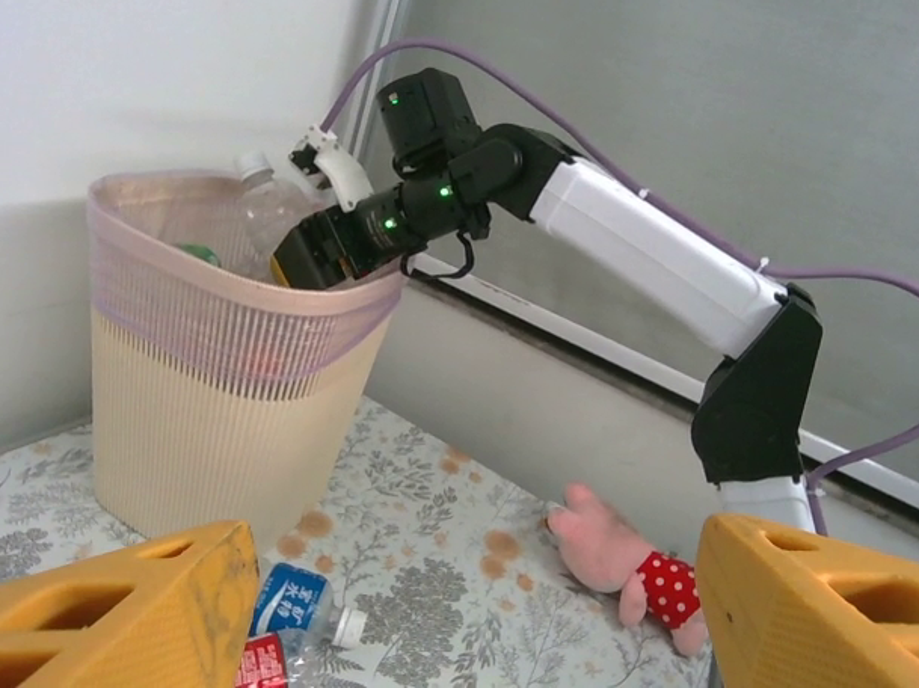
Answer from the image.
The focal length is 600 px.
With respect to the fingers, the bin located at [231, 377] is located on the left.
